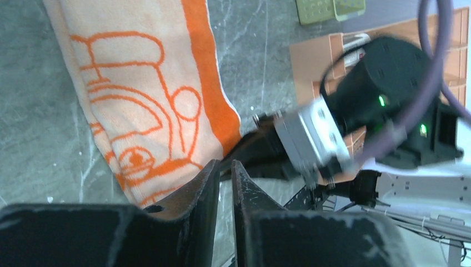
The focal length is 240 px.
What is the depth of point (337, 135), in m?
0.18
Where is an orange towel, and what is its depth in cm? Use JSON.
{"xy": [138, 45], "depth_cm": 25.7}
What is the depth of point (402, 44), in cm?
20.0
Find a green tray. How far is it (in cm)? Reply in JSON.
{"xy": [316, 10], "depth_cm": 49.8}
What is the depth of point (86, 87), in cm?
22.8
